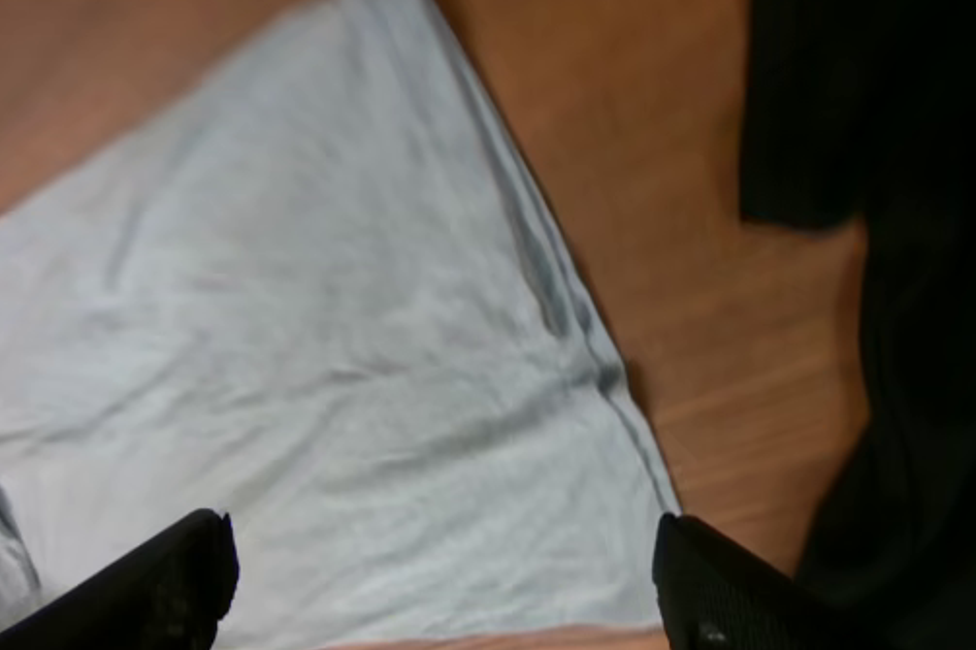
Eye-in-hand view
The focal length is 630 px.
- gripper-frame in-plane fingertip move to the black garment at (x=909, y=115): Right 13 cm; up 5 cm.
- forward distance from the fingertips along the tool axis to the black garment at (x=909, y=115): 12 cm.
